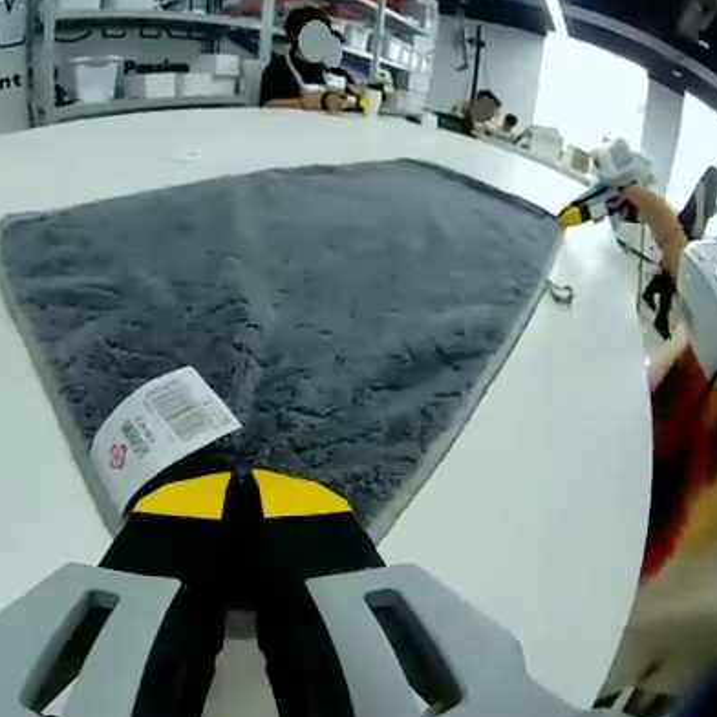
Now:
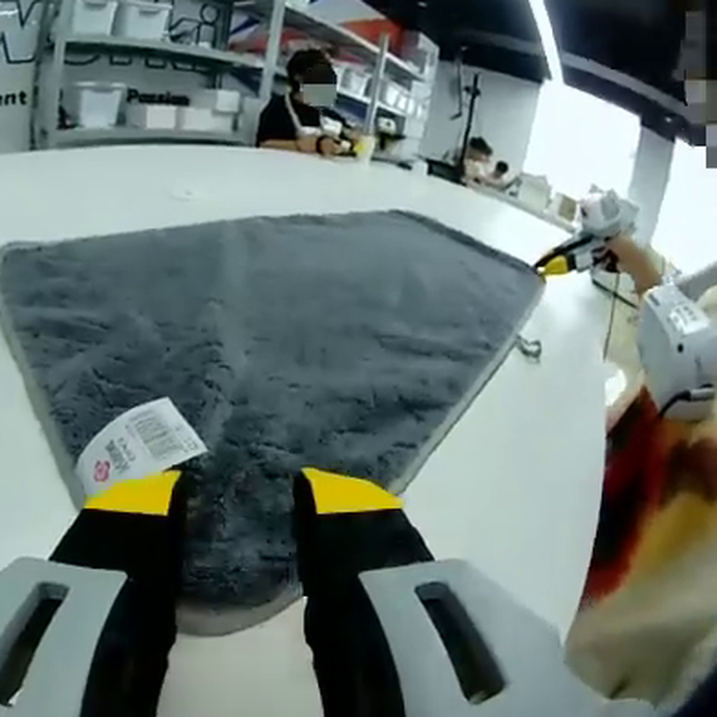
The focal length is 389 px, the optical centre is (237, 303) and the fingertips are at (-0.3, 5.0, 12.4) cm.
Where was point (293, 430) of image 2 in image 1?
[325, 392]
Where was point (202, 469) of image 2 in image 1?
[234, 448]
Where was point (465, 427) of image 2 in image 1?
[507, 374]
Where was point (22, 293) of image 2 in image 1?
[26, 265]
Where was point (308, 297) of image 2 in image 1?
[327, 247]
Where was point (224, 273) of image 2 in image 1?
[236, 227]
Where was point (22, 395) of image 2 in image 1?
[30, 372]
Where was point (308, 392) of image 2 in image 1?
[340, 345]
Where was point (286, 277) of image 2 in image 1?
[302, 228]
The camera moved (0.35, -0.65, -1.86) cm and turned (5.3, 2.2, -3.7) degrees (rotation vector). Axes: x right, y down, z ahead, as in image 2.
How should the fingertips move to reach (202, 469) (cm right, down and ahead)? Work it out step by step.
Same point in image 1: (234, 448)
Lens distortion: too large to triangulate
Estimated depth ≈ 15.7 cm
Right of the camera ≈ -1.5 cm
Down from the camera ≈ 7.2 cm
Offset = (right, down, depth) - fingertips = (-1.5, 7.2, 15.7) - (-0.3, 5.0, 12.4) = (-1.2, 2.2, 3.3) cm
Would the fingertips close on that exact spot? no
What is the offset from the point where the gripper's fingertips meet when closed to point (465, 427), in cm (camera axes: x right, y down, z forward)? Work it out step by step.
Same point in image 1: (507, 374)
Lens distortion: too large to triangulate
Estimated depth ≈ 19.7 cm
Right of the camera ≈ 13.8 cm
Down from the camera ≈ 7.5 cm
Offset = (right, down, depth) - fingertips = (13.8, 7.5, 19.7) - (-0.3, 5.0, 12.4) = (14.1, 2.5, 7.3) cm
Would the fingertips close on that exact spot? no
